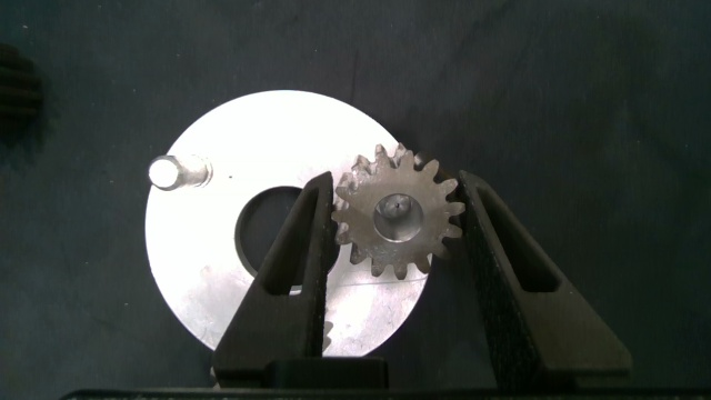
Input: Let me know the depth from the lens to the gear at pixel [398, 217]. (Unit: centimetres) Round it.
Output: ~12 centimetres.
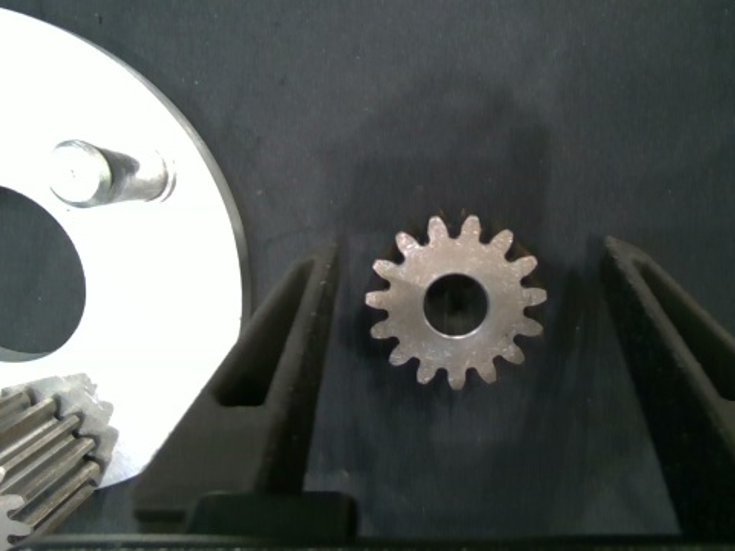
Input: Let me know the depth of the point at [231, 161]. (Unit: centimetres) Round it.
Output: ~14 centimetres.
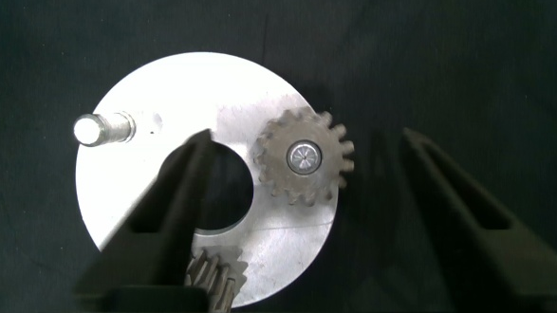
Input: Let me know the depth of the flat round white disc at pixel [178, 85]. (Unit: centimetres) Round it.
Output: ~15 centimetres.
